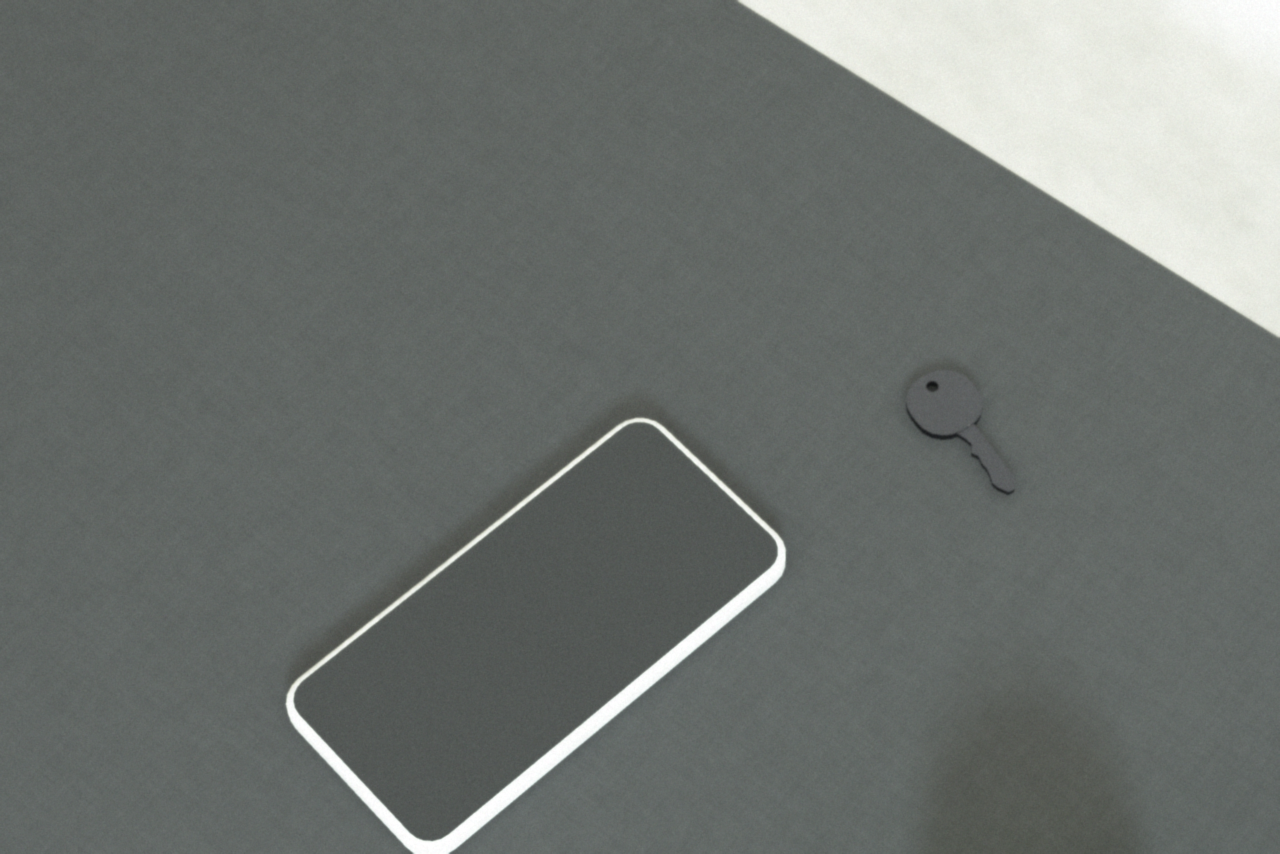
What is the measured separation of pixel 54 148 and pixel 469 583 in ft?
0.733

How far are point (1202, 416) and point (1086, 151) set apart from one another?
0.411m

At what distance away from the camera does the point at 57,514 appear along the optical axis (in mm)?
967

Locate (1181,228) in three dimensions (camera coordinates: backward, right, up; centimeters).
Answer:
(-135.9, 23.8, 8.7)

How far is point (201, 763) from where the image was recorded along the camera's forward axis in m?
0.923

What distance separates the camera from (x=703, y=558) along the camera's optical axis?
94.3 cm

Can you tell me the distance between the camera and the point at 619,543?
947 millimetres

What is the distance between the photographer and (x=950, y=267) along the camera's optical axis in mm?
1003

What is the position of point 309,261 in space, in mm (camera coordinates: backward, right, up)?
(-1012, -108, 54)

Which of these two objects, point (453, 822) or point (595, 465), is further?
point (595, 465)

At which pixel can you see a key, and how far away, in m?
(956, 419), 0.971 m

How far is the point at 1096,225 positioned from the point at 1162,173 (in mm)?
340

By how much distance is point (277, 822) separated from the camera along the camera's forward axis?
2.994 ft

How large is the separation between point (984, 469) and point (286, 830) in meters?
0.242

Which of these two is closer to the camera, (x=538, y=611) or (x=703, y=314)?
(x=538, y=611)

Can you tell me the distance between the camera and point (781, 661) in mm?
934

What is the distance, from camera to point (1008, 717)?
923 mm
